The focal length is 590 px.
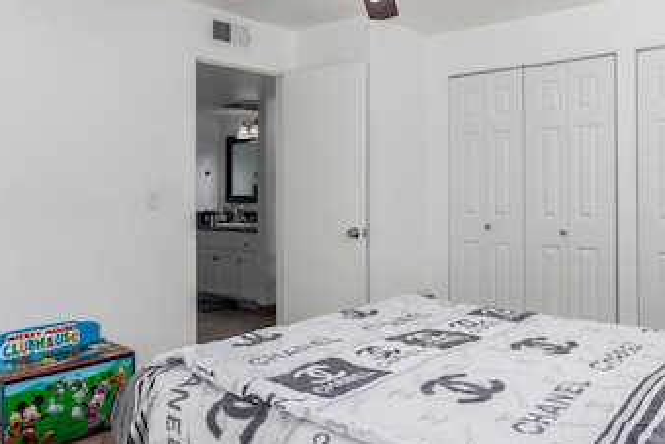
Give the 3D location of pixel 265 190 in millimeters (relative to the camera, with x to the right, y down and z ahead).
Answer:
(-647, -320, 5862)

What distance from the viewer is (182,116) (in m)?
3.79

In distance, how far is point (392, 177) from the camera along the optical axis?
424 centimetres

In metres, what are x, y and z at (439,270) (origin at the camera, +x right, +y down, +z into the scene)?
(0.84, 0.37, 4.61)

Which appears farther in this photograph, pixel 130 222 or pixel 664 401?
pixel 130 222

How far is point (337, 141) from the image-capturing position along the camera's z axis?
418 cm

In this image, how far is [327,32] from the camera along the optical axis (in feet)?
14.0

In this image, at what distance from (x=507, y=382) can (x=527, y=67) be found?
2886 millimetres

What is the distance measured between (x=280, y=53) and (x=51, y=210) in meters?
1.99

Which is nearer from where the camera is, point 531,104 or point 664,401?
point 664,401

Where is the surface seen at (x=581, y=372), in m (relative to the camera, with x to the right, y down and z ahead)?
(0.78, 0.46, 1.83)

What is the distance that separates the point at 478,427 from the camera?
1427 millimetres

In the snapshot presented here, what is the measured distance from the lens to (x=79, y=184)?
3.36 metres

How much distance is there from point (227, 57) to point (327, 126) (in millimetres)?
828

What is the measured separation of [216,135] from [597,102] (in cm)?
520

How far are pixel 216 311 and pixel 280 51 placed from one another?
279 centimetres

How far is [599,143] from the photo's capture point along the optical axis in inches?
147

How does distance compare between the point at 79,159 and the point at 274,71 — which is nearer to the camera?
the point at 79,159

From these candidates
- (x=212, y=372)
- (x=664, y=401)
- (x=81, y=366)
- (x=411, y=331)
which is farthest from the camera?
(x=81, y=366)

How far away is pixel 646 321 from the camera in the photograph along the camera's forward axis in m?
3.62

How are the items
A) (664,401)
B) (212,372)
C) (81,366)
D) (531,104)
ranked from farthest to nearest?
(531,104) → (81,366) → (212,372) → (664,401)

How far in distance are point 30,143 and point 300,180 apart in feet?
6.00

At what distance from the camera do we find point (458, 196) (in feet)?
14.6
